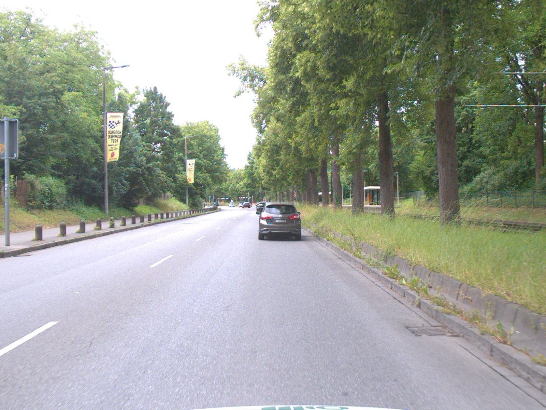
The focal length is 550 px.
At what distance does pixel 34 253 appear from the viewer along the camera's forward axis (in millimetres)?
17372

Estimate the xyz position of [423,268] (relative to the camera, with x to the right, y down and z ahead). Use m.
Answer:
(2.72, 1.09, 9.98)

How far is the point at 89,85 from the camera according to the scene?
41.3 m

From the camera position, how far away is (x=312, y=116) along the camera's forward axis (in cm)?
2723

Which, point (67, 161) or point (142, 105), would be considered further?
point (142, 105)

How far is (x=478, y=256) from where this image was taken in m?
8.18

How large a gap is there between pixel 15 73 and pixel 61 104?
10.8ft

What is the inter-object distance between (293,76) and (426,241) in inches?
272

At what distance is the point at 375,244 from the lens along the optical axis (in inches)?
562

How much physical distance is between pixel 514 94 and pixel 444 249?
32.5 metres

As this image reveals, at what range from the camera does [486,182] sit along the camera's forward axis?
155 ft

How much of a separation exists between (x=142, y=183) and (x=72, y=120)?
13252 mm

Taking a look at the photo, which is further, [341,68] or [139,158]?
[139,158]

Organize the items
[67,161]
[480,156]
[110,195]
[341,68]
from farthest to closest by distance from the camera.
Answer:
[480,156], [110,195], [67,161], [341,68]

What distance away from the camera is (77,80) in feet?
132

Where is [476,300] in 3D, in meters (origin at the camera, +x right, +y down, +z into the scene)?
(2.70, 1.21, 7.28)

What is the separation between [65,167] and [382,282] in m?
32.7

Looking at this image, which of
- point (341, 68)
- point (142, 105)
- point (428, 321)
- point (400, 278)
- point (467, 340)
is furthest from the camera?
point (142, 105)

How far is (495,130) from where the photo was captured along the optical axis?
43.7 m

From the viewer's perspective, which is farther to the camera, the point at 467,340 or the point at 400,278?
the point at 400,278

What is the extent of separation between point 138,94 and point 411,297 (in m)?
61.7

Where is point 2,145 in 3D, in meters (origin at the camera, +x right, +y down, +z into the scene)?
(-9.01, -1.90, 18.39)

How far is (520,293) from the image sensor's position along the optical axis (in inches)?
255
